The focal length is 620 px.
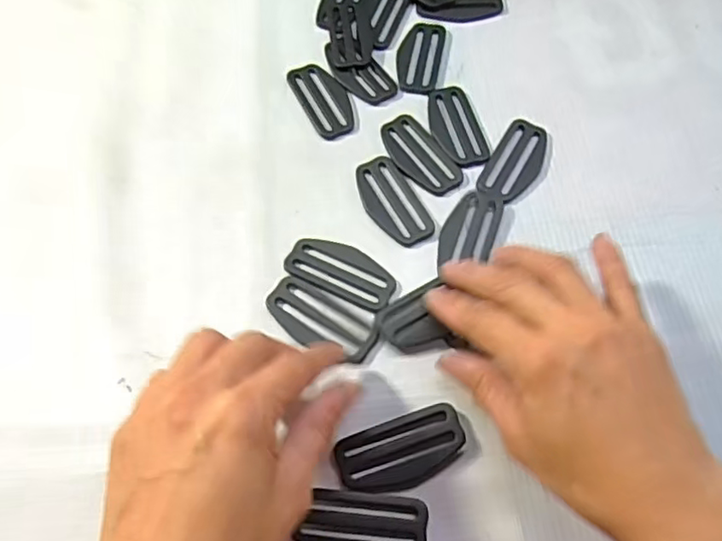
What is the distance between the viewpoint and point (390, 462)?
287 mm

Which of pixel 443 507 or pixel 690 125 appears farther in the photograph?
pixel 690 125

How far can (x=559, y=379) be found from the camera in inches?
9.19

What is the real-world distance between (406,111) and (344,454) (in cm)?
20.9

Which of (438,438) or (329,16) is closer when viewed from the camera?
(438,438)

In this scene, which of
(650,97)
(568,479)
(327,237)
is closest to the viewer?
(568,479)

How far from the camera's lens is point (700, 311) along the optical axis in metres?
0.317

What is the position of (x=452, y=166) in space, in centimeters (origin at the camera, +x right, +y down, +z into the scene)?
(5.4, -6.1, 36.3)

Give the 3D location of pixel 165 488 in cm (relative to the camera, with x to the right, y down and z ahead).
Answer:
(-6.5, 7.2, 20.9)

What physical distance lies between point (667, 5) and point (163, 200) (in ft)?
1.184

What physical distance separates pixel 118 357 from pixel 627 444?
0.768 ft

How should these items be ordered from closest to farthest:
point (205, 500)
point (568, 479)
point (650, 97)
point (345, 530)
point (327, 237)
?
point (205, 500) → point (568, 479) → point (345, 530) → point (327, 237) → point (650, 97)

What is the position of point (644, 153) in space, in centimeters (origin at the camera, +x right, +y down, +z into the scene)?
(16.9, -7.0, 36.6)

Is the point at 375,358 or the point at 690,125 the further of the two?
the point at 690,125

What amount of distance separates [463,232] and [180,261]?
0.507ft

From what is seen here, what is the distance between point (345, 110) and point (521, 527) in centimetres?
25.3

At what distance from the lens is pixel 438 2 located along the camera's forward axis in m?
0.426

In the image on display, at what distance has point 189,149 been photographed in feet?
1.235

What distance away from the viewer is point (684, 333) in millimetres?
313

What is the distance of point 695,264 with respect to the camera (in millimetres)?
329

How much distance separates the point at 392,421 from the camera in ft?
0.967

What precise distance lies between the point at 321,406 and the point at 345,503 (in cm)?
5.4

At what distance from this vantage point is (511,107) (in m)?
0.382
